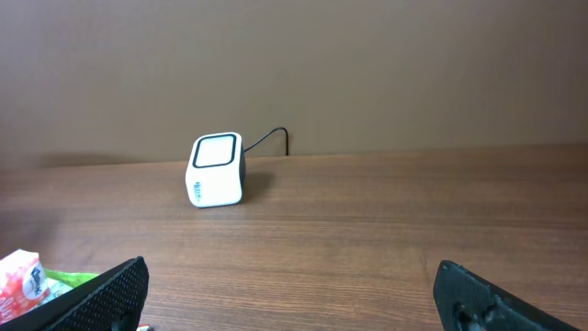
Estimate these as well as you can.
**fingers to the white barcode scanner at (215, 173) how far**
15.9 inches

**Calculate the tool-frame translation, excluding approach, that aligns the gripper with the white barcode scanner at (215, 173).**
4.9 inches left, 5.5 inches down

